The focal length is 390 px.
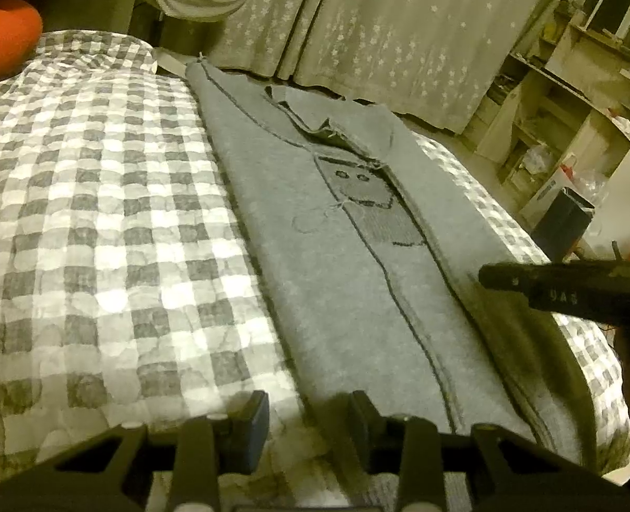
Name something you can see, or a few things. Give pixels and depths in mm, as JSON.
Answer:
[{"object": "sweater", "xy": [353, 274], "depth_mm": 247}]

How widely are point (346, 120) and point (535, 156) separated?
1.877 metres

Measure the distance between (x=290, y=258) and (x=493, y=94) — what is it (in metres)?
2.478

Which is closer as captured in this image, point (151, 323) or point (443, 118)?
point (151, 323)

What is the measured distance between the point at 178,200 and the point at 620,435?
45.3cm

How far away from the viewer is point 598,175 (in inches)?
64.26

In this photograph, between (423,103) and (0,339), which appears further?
(423,103)

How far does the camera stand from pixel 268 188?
28.1 cm

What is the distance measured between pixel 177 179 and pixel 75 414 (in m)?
0.188

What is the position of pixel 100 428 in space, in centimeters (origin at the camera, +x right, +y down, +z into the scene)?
(-8.8, 6.7, 13.0)

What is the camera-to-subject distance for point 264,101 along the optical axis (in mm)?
409

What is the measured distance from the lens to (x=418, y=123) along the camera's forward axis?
2.271 meters

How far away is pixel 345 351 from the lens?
19.6 centimetres

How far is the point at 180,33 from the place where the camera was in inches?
60.73

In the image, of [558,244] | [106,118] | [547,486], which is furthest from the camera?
[558,244]

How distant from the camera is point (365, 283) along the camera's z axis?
247 millimetres

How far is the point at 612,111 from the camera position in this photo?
62.30 inches

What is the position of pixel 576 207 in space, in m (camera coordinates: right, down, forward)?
(1.052, -0.231, 1.325)
